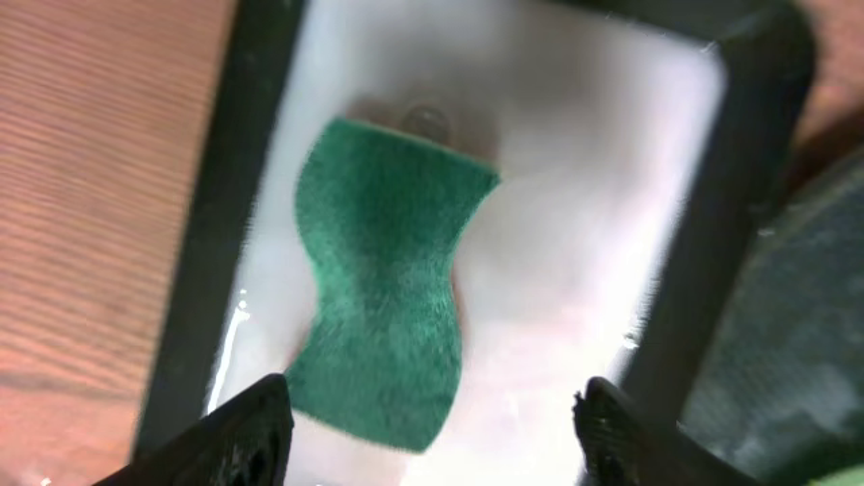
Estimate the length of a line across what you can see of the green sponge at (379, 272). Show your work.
True span ≈ 11.1 cm
Endpoints: (349, 432), (406, 137)
Span in pixels = √((406 − 349)² + (432 − 137)²) = 300 px
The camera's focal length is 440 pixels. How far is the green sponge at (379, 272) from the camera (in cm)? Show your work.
Distance from the camera = focal length × true span / span in pixels = 440 × 11.1 / 300 = 16.3 cm
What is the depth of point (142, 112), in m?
0.182
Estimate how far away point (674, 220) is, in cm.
18.3
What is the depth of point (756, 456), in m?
0.197
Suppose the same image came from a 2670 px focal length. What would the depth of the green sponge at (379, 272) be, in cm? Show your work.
Distance from the camera = focal length × true span / span in pixels = 2670 × 11.1 / 300 = 98.8 cm
